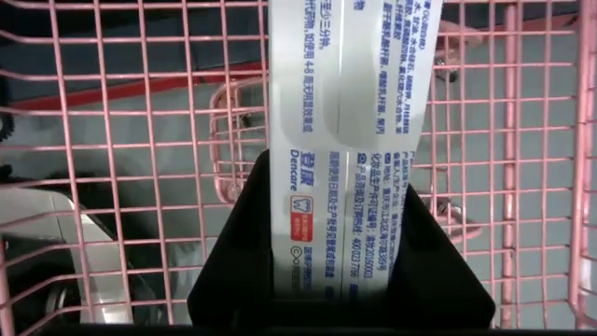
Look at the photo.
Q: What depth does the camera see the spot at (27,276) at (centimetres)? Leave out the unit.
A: 62.8
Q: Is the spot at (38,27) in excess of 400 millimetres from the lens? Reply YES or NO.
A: YES
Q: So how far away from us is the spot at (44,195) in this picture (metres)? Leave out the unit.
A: 0.595
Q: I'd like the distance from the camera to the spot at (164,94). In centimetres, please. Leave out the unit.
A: 74.3
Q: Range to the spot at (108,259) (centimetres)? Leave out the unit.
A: 62.1
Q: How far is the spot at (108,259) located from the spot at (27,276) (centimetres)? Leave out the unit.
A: 16.8
